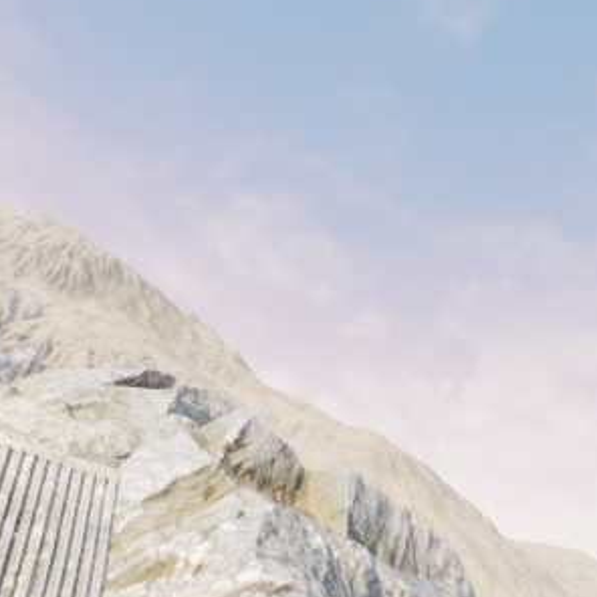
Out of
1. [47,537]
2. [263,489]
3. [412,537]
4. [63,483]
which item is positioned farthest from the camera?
[412,537]

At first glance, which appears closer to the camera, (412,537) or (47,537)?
(47,537)

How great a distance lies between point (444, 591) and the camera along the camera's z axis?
34.8 metres

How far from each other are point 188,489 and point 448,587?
55.1ft

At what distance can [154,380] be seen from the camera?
46.3 m

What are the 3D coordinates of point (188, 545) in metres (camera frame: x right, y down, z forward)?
(-3.89, 8.96, 22.21)

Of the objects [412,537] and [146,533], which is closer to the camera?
[146,533]

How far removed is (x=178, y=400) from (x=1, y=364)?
11460mm

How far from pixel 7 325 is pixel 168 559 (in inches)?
2413

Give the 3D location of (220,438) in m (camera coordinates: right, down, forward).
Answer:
(-3.97, 7.56, 33.06)

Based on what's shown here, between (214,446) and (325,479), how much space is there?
245 inches

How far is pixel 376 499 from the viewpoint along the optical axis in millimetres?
33811

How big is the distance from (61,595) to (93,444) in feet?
96.7

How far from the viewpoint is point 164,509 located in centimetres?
2938

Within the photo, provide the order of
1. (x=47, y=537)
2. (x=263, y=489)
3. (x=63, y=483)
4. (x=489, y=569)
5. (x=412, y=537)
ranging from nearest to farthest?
(x=47, y=537), (x=63, y=483), (x=263, y=489), (x=412, y=537), (x=489, y=569)

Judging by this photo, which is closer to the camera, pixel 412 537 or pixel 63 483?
pixel 63 483

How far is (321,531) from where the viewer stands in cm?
2609

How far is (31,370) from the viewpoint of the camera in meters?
43.1

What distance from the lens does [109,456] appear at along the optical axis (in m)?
35.8

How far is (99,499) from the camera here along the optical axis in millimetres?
9892

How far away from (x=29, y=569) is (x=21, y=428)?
31.8 m

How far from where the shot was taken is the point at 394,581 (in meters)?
27.8

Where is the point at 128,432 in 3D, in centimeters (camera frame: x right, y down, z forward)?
(-965, 800, 3676)
